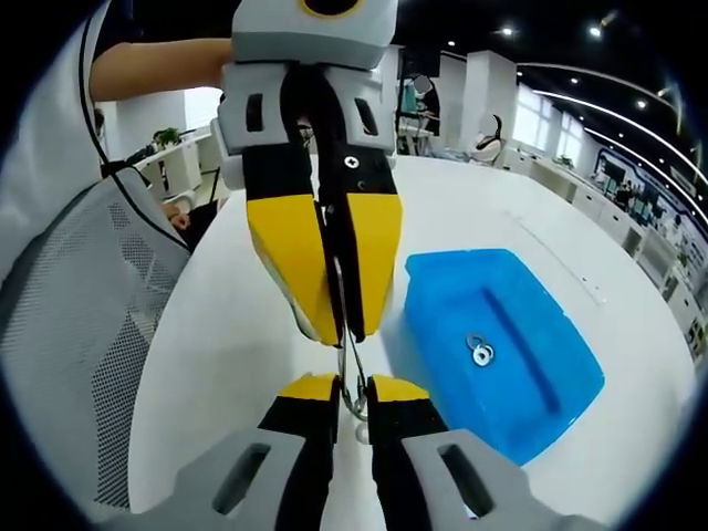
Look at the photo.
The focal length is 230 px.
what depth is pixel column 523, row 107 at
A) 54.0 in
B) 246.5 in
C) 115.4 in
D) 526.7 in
C)
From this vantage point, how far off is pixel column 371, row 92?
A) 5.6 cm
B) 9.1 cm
B)
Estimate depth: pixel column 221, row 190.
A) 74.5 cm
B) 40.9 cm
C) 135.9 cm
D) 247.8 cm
D)
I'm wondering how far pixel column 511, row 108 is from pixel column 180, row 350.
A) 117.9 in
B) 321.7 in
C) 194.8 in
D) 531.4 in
C)
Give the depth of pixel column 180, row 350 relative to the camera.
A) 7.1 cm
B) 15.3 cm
B)
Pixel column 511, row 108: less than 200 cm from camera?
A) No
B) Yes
A)
